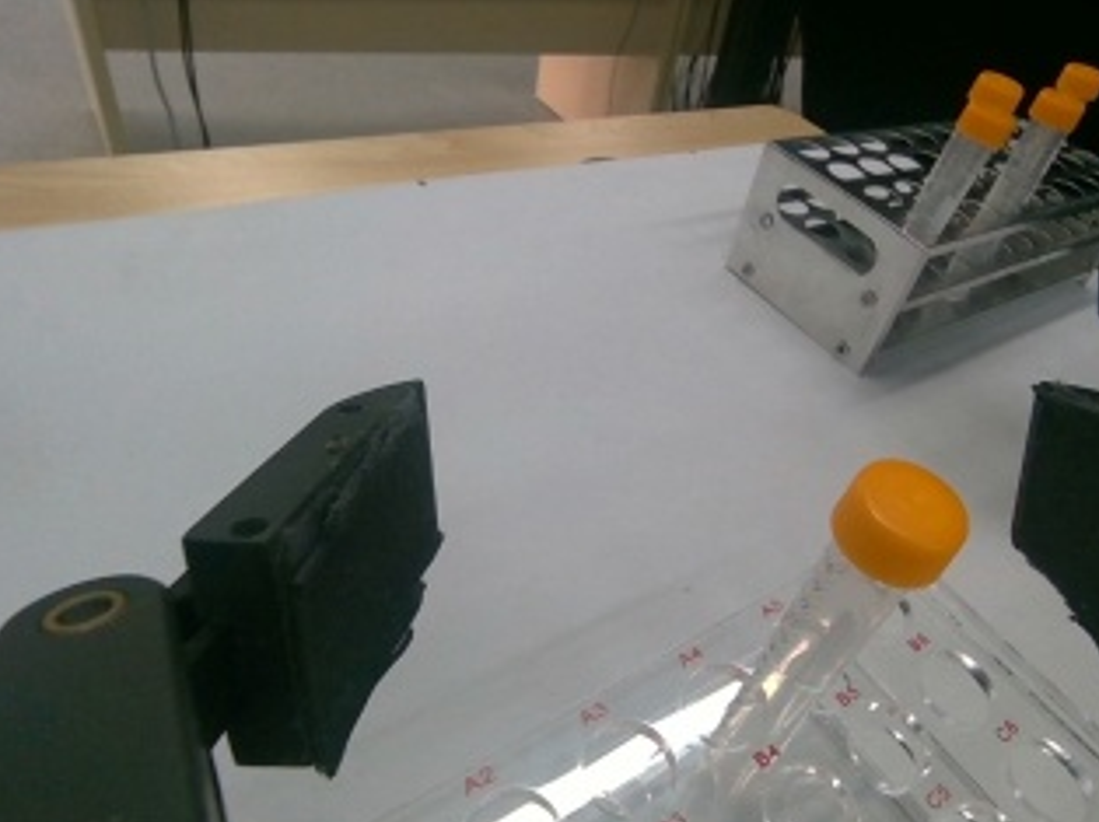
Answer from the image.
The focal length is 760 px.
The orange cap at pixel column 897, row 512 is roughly 2.0 cm across.
